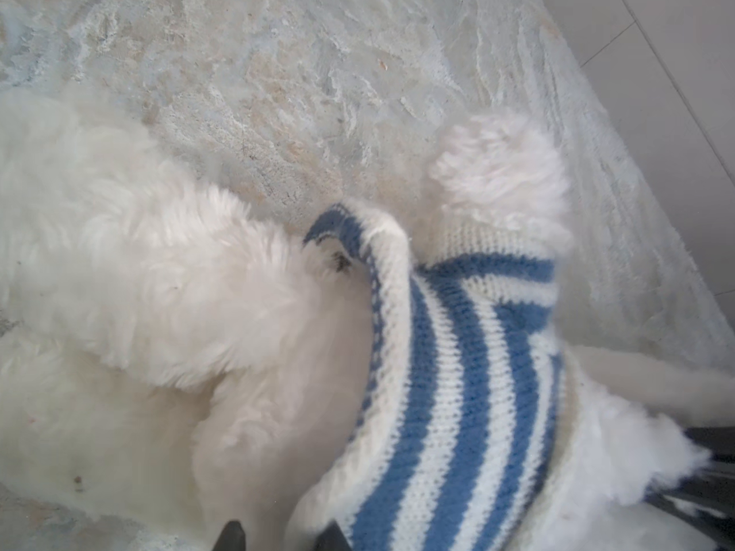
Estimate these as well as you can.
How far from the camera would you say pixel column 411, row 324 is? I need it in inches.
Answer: about 3.8 inches
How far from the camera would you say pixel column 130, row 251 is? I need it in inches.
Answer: about 3.5 inches
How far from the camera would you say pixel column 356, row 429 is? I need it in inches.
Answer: about 3.4 inches
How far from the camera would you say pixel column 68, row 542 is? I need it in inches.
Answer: about 5.2 inches
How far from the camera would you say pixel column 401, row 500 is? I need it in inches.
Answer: about 3.5 inches
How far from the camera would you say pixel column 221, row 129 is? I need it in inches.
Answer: about 10.0 inches
